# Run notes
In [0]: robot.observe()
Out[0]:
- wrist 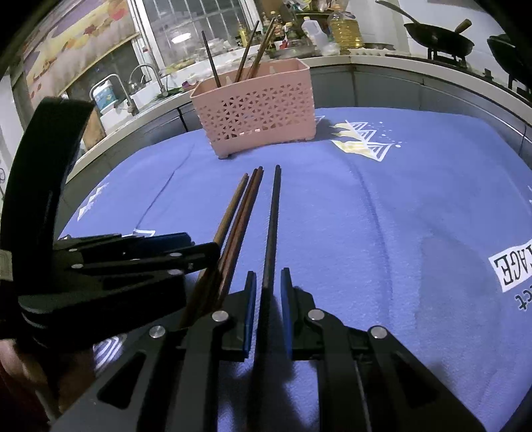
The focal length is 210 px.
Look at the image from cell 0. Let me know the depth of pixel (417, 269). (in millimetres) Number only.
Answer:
113
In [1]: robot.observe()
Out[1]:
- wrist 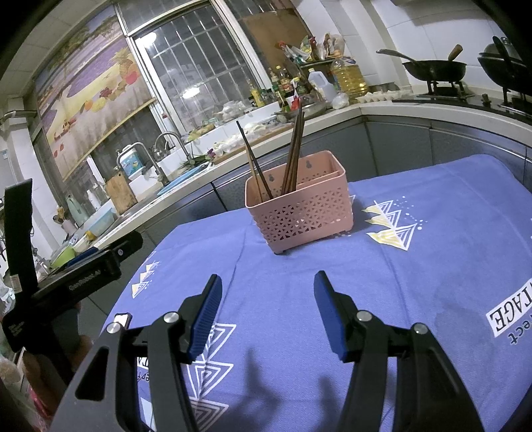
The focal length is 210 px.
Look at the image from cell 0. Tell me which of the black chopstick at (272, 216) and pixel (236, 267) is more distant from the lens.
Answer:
black chopstick at (272, 216)
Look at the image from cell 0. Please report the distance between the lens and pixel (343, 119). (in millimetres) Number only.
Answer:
307
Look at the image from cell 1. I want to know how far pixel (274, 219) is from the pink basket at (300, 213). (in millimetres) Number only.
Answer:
40
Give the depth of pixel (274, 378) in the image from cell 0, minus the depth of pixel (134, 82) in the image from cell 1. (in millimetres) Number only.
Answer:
-815
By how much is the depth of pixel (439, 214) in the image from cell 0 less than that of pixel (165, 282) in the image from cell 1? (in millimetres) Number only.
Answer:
299
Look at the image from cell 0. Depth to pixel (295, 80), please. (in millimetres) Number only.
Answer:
206
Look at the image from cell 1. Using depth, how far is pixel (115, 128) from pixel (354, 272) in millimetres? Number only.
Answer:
1600
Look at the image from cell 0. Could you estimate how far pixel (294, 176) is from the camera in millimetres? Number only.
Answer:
215
